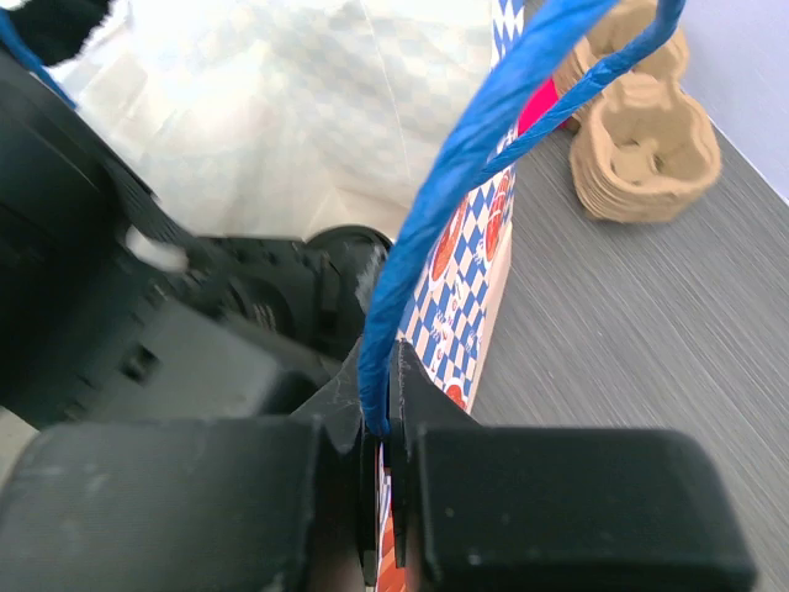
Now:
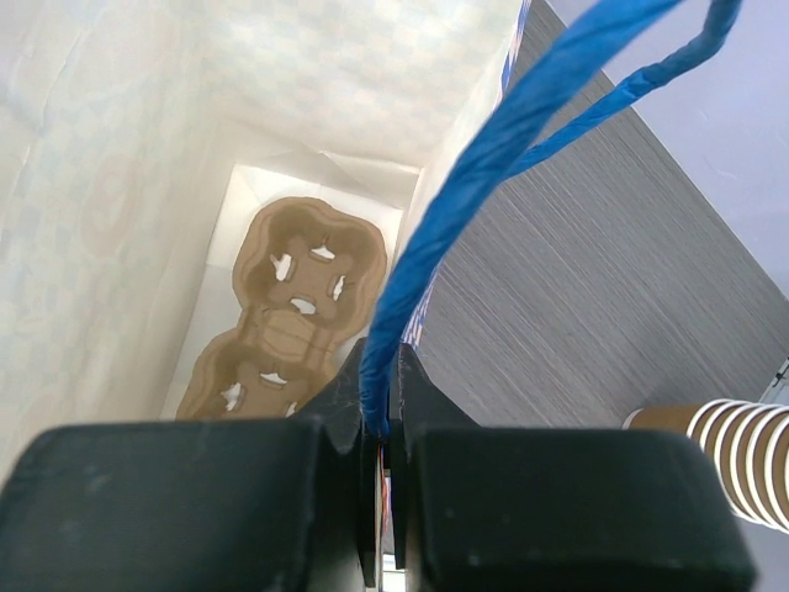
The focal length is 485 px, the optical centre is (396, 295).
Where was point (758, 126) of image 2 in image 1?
out of view
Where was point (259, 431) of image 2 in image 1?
on the gripper
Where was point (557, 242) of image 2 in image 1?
[761, 422]
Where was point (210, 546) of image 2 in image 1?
on the gripper
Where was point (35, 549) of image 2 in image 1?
on the gripper
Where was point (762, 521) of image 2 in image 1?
out of view
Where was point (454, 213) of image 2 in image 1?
moved
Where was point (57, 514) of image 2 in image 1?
on the gripper
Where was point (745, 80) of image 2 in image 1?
out of view
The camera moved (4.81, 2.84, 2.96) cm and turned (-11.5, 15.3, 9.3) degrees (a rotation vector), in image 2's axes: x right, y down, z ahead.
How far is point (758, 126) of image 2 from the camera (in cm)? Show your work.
In image 1: out of view, so can't triangulate
Depth: about 45.7 cm
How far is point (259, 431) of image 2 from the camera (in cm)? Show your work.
In image 1: it moves with the camera, so can't triangulate
Depth: about 3.4 cm
